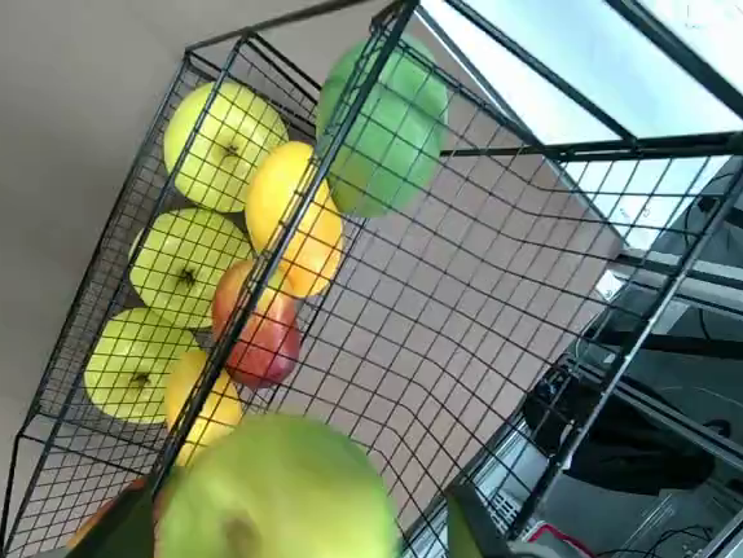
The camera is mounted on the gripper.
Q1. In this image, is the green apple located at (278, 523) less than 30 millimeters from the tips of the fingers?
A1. yes

